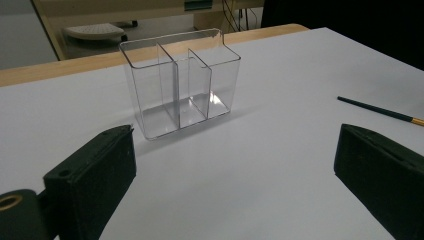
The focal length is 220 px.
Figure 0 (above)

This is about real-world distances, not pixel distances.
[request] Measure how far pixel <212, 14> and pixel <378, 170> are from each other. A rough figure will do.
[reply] About 189 cm
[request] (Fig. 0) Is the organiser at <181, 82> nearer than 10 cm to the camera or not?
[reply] No
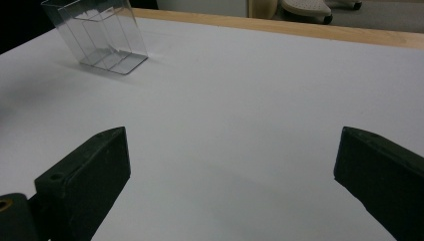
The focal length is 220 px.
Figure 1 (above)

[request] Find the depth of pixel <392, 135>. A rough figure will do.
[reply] About 21 cm
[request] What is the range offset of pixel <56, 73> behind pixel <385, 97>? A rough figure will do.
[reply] About 13 cm
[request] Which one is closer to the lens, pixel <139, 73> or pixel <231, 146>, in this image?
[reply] Pixel <231, 146>
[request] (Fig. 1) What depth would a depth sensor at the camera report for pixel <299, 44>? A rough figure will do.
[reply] About 34 cm
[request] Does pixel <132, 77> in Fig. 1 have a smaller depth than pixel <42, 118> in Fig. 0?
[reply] No
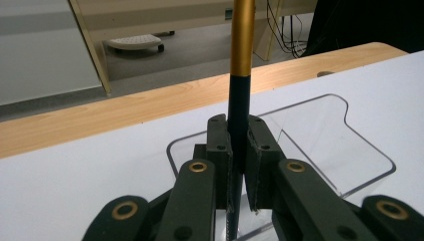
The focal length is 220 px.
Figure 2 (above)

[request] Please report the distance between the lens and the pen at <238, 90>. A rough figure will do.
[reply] About 9 cm
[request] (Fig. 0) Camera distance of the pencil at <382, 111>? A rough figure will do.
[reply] About 34 cm
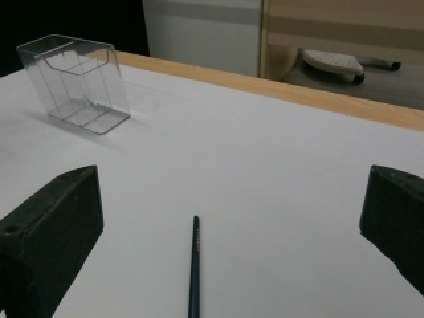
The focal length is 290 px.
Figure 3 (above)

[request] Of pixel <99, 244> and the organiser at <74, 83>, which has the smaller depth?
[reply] Pixel <99, 244>
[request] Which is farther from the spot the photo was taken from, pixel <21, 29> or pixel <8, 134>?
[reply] Pixel <21, 29>
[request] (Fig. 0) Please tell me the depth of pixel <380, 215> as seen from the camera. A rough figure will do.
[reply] About 7 cm
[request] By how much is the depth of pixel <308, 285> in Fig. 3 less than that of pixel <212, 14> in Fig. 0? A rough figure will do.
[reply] 154 cm
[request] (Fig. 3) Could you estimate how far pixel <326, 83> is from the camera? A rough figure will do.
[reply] About 175 cm
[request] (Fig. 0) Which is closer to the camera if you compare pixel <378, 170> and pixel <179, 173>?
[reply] Pixel <378, 170>
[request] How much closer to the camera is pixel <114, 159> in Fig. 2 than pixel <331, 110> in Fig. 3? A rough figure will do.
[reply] 19 cm
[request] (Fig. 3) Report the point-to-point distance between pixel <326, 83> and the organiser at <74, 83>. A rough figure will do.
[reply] About 169 cm
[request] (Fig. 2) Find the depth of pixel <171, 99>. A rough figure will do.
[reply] About 35 cm
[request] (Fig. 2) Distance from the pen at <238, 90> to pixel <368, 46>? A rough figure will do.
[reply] About 57 cm
